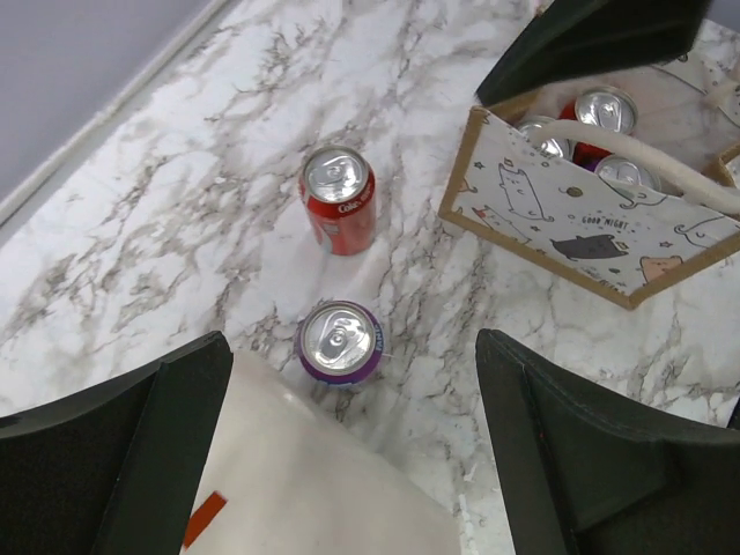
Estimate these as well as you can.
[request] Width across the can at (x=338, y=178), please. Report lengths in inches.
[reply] 2 inches
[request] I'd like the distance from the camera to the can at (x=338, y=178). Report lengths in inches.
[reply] 14 inches
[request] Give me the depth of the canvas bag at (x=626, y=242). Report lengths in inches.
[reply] 15 inches
